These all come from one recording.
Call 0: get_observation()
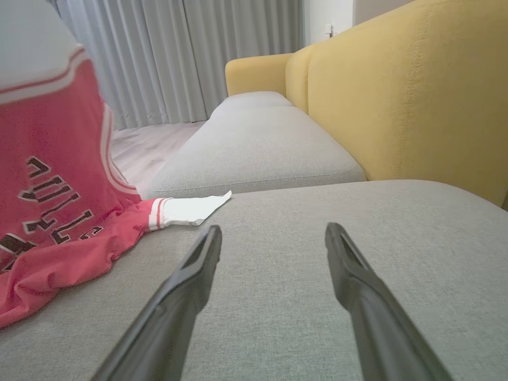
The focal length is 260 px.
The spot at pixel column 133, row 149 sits 2644 millimetres from the camera.
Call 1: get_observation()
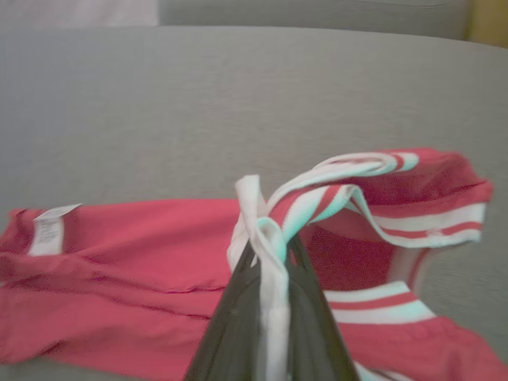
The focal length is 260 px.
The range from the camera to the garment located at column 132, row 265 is 228 millimetres.
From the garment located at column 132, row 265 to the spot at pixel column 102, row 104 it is 208 millimetres.
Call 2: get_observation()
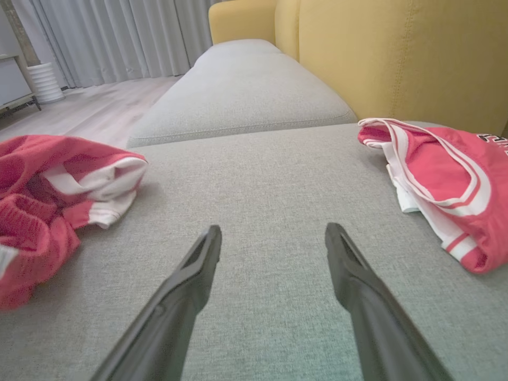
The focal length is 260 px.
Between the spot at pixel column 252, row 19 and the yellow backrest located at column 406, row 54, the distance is 2384 millimetres.
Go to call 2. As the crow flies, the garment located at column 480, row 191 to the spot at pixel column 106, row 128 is 2106 millimetres.
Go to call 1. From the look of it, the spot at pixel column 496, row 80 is 283 millimetres from the camera.
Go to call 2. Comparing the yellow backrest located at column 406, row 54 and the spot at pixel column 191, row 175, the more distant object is the yellow backrest located at column 406, row 54.
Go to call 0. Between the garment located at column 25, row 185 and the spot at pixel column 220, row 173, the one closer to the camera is the garment located at column 25, row 185.
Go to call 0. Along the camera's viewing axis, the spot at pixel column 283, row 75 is 2656 millimetres out.
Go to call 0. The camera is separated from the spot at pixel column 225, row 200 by 430 millimetres.
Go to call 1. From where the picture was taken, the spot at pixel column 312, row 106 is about 285 millimetres away.
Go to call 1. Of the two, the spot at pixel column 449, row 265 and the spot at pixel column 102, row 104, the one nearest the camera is the spot at pixel column 449, row 265.
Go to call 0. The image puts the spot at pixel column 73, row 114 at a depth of 291 millimetres.
